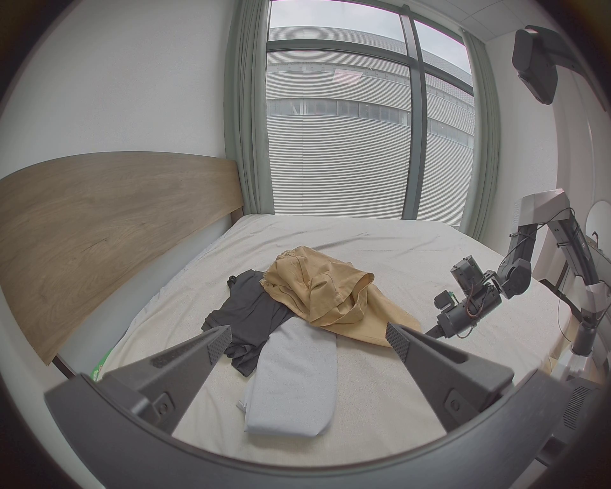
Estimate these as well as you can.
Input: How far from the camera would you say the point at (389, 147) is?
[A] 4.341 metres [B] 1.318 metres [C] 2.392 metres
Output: [B]
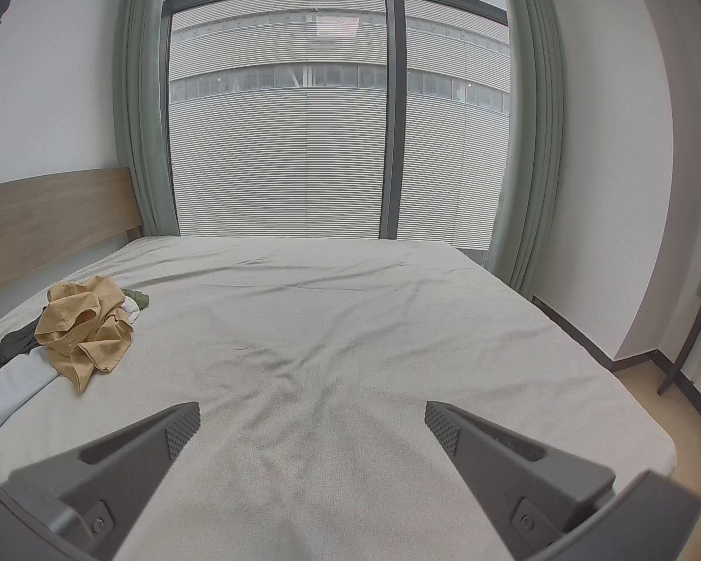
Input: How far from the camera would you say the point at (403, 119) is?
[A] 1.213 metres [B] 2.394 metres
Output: [A]
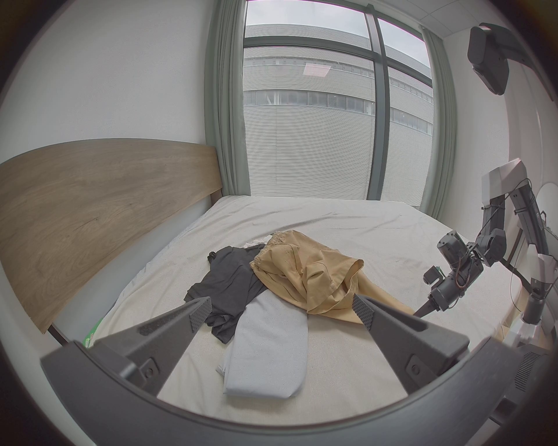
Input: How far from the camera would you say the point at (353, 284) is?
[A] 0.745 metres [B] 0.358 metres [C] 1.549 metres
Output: [B]
